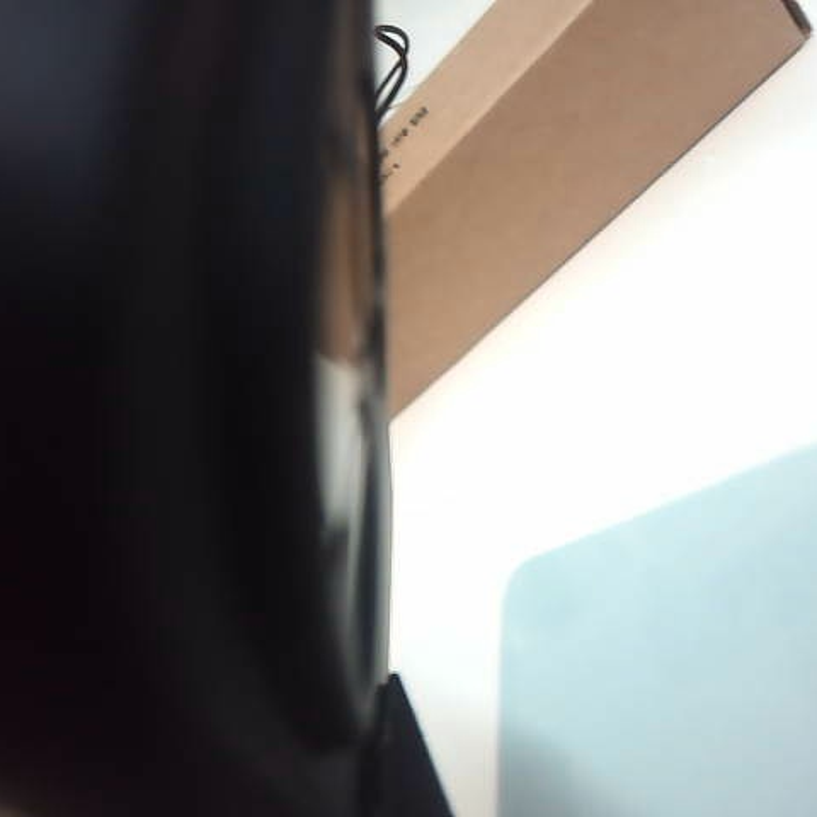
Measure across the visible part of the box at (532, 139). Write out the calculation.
Actual size ≈ 8.8 cm
Opposite edges: (451, 51), (608, 222)
Apparent size = √((608 - 451)² + (222 - 51)²) = 232 px
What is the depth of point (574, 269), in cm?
28.2
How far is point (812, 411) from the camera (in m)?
0.185
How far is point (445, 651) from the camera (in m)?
0.230
